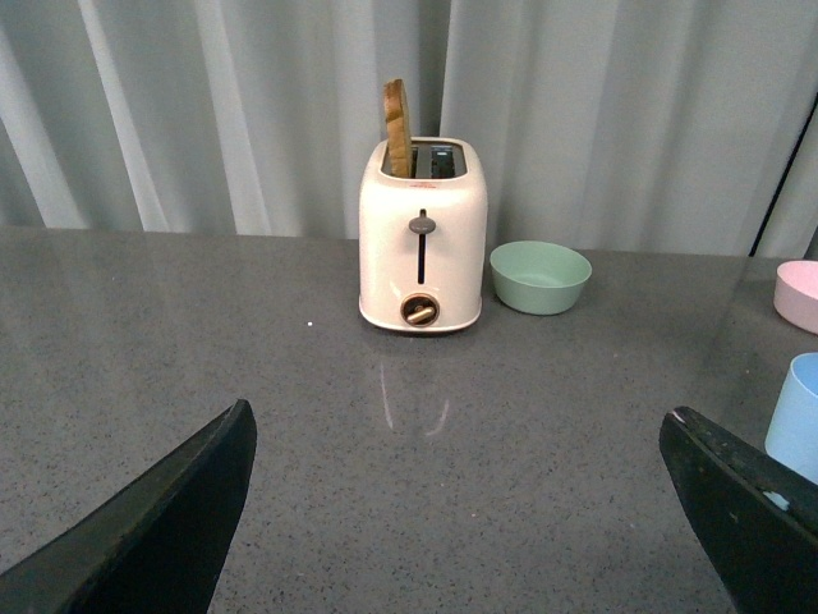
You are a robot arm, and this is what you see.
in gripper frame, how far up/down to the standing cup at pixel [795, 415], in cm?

Down 18.5 cm.

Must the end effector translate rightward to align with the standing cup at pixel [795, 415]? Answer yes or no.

Yes

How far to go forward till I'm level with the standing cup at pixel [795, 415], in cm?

Approximately 21.2 cm.

